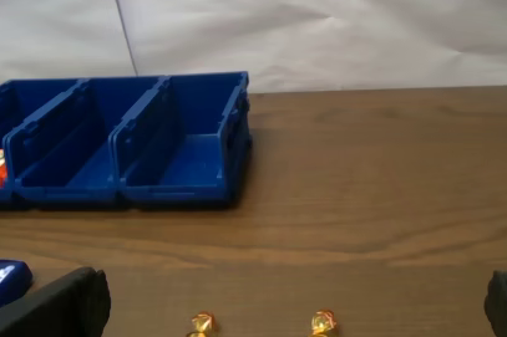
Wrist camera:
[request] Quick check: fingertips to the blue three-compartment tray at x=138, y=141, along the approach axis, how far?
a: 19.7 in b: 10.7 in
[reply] b
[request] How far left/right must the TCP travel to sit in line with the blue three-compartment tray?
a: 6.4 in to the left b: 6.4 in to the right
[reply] a
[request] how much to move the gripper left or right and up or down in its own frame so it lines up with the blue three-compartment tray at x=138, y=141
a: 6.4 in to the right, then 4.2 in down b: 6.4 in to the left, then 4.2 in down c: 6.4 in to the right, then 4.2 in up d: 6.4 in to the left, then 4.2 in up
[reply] b
